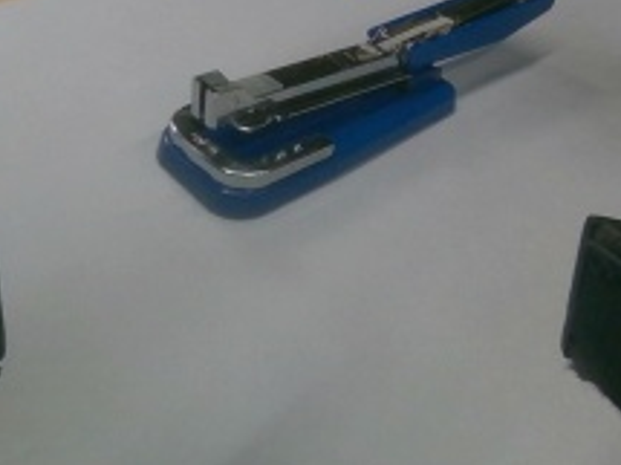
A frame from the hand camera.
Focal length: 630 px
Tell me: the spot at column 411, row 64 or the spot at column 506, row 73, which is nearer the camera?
the spot at column 411, row 64
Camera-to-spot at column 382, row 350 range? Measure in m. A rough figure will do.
around 0.19 m
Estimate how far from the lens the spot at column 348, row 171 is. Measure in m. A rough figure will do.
around 0.25 m
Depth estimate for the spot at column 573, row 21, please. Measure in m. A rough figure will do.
around 0.38 m
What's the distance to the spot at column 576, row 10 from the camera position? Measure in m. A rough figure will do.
around 0.40 m
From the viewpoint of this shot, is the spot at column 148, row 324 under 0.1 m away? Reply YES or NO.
NO
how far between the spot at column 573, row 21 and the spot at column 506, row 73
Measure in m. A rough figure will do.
around 0.09 m
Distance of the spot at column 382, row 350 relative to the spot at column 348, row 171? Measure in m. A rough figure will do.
around 0.08 m
